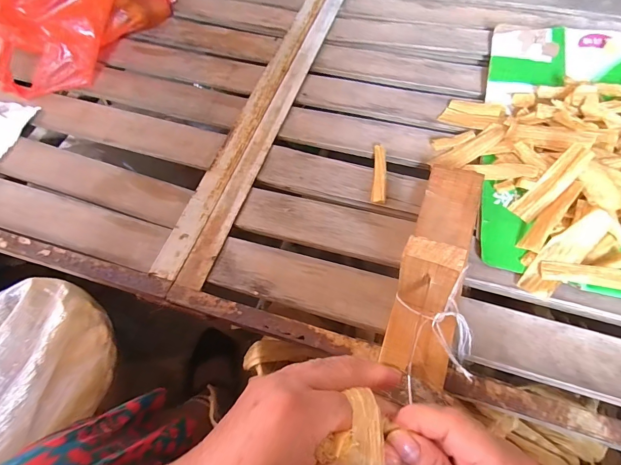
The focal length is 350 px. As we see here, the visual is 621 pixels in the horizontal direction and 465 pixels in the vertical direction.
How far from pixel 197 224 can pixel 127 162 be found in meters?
0.400

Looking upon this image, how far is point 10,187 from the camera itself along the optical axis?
0.470 meters

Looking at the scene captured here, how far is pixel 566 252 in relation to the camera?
1.096 feet

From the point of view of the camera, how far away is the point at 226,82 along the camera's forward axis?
1.765 ft

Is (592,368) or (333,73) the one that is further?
(333,73)

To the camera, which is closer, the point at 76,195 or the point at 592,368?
the point at 592,368

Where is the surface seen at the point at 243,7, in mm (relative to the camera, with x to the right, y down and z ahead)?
(-118, -400, 626)

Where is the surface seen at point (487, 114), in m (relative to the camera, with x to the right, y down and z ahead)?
(0.236, -0.157, 0.450)

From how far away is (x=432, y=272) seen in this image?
0.837 ft

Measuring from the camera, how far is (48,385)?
0.382 meters

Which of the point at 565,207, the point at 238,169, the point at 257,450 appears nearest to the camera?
the point at 257,450

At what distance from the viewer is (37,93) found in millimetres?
539

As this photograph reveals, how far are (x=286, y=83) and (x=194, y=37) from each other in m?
0.205

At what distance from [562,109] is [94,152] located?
2.587ft

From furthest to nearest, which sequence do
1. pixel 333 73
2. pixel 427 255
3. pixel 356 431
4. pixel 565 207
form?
pixel 333 73 → pixel 565 207 → pixel 427 255 → pixel 356 431

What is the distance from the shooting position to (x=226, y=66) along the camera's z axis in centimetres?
55.9

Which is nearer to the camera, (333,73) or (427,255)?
(427,255)

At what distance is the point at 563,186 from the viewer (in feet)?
1.157

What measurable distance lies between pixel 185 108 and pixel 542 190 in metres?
0.478

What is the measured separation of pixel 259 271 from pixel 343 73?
13.19 inches

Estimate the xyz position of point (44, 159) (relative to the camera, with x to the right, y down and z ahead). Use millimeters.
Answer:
(-353, -98, 488)

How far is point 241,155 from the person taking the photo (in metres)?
0.477

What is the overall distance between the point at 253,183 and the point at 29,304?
290mm
